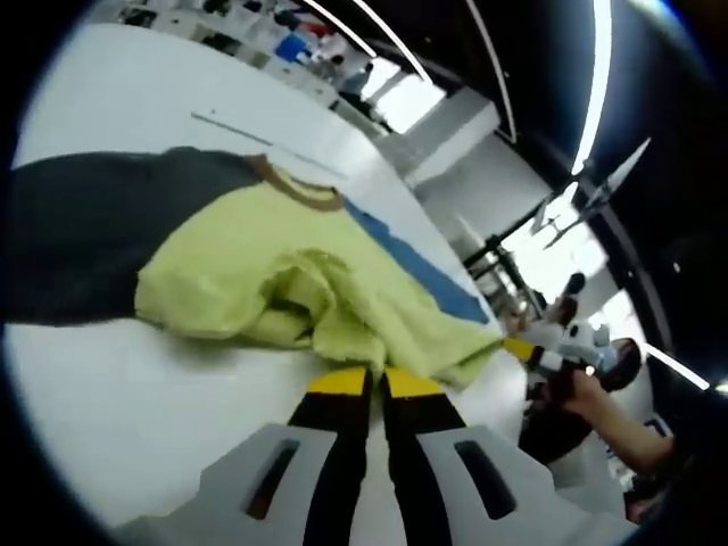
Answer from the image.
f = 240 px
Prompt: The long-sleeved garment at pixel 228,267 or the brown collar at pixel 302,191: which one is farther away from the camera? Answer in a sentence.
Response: In this photo, of the long-sleeved garment at pixel 228,267 and the brown collar at pixel 302,191, the more distant one is the brown collar.

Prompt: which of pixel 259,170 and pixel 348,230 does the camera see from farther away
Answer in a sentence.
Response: Of pixel 259,170 and pixel 348,230, the one with the larger depth is pixel 348,230.

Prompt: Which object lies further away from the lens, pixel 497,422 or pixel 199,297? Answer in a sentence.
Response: Of pixel 497,422 and pixel 199,297, the more distant from the viewpoint is pixel 497,422.

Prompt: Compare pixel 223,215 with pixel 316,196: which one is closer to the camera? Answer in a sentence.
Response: Between pixel 223,215 and pixel 316,196, the one closer to the camera is pixel 223,215.

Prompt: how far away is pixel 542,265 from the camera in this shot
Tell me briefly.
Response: The camera sees pixel 542,265 at a depth of 3488 millimetres.

